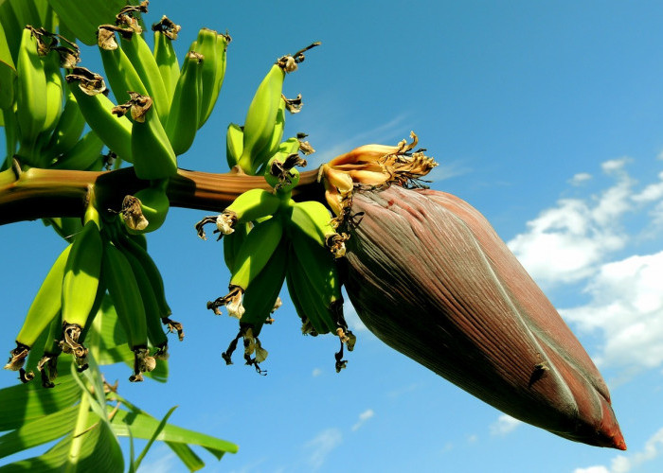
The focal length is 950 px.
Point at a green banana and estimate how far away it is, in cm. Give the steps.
Location: (80, 286)
Edge pixels: (77, 361), (92, 210)
Apparent size = sqrt((92 - 77)^2 + (361 - 210)^2) = 152 px
Physical size: about 11.0 cm
Distance = focal length * physical size / apparent size = 950 * 11.0 / 152 = 68.8 cm
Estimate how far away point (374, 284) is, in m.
0.686
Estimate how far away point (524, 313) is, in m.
0.672
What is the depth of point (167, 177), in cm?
70.8
